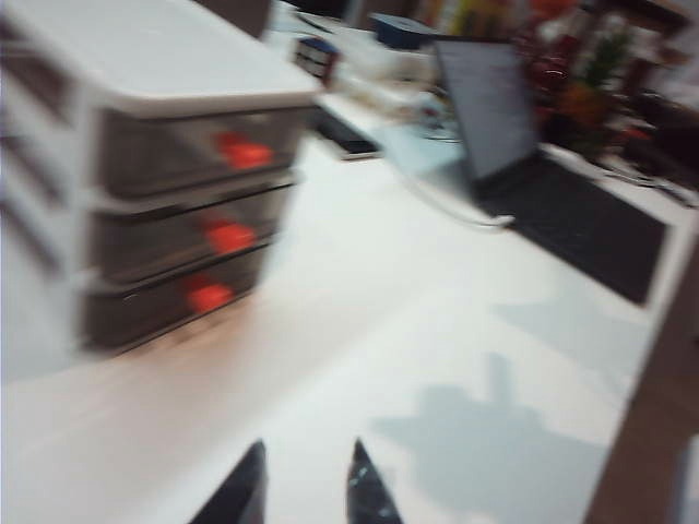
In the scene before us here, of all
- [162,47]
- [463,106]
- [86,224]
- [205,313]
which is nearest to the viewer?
[86,224]

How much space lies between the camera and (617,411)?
0.395 metres

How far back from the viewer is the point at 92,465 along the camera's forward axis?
0.239m

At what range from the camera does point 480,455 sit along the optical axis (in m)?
0.317

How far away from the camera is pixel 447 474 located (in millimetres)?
299

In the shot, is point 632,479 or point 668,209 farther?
point 632,479

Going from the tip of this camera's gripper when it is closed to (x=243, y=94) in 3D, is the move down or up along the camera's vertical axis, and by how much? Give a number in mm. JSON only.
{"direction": "up", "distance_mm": 123}

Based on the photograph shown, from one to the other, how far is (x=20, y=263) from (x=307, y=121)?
208mm

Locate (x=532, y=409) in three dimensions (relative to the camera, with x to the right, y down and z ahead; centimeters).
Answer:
(12.8, 10.8, 36.6)

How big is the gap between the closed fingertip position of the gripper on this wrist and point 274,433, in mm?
201

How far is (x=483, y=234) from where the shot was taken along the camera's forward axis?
1.872 feet

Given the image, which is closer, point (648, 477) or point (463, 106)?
point (463, 106)

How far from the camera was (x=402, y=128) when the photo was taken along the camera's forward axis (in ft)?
2.517

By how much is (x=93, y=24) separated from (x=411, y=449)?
11.72 inches

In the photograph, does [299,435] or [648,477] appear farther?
[648,477]

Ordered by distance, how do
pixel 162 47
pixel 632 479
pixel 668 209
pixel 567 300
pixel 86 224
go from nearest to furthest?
pixel 86 224, pixel 162 47, pixel 567 300, pixel 668 209, pixel 632 479

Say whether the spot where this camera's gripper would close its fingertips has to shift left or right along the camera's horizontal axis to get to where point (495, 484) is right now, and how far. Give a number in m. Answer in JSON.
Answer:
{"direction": "right", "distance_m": 0.092}

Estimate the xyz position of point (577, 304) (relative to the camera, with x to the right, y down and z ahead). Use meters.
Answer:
(0.224, 0.042, 0.510)

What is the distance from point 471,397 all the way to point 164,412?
205mm

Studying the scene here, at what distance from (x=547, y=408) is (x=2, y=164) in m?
0.395

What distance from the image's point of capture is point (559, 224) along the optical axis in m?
0.623

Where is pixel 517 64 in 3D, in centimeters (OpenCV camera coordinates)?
(25.2, -31.6, 79.3)

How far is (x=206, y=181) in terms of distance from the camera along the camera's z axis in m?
0.264

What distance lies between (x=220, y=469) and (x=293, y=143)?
0.189 meters

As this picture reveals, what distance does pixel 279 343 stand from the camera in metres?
0.340

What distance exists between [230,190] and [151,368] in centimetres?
11.5

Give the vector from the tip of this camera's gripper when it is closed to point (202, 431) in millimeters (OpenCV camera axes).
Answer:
(-76, 54, 176)
